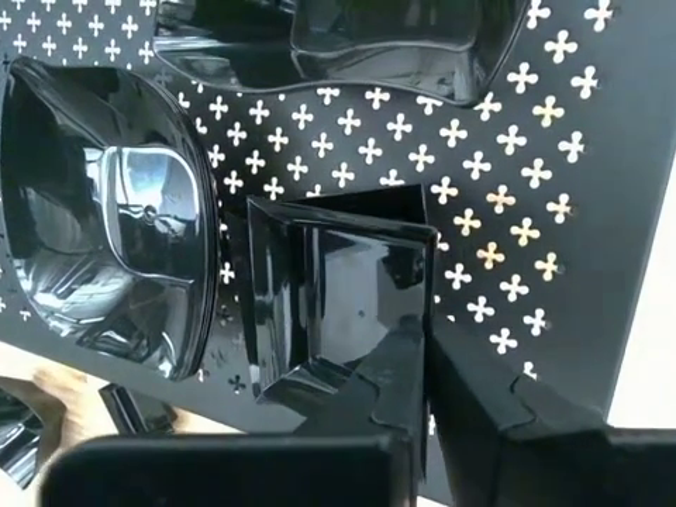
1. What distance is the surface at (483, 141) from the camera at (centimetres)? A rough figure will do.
12 centimetres.
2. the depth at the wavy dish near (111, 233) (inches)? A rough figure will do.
6 inches.
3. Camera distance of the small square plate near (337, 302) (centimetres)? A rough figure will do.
13 centimetres.
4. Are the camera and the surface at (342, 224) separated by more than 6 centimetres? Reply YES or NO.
YES.
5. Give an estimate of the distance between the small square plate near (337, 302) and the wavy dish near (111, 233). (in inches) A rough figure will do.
3 inches.
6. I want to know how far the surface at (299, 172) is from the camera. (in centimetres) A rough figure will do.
15 centimetres.
